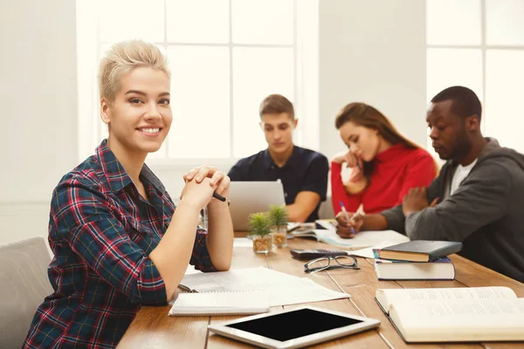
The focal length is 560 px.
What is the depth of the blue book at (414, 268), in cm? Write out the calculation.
Edge pixels: (373, 265), (454, 272)
Physical span ≈ 20.3 cm
Span in pixels = √((454 - 373)² + (272 - 265)²) = 81 px
Depth = focal length × physical span / span in pixels = 560 × 20.3 / 81 = 140.3 cm
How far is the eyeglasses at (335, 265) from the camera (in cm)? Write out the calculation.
Edge pixels: (304, 266), (357, 262)
Physical span ≈ 15.7 cm
Span in pixels = √((357 - 304)² + (266 - 262)²) = 53 px
Depth = focal length × physical span / span in pixels = 560 × 15.7 / 53 = 165.9 cm
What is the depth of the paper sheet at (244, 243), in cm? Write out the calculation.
Edge pixels: (233, 242), (252, 242)
Physical span ≈ 7.4 cm
Span in pixels = 252 - 233 = 19 px
Depth = focal length × physical span / span in pixels = 560 × 7.4 / 19 = 218.1 cm
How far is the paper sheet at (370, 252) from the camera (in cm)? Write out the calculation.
Edge pixels: (353, 255), (400, 242)
Physical span ≈ 15.9 cm
Span in pixels = √((400 - 353)² + (255 - 242)²) = 49 px
Depth = focal length × physical span / span in pixels = 560 × 15.9 / 49 = 181.7 cm
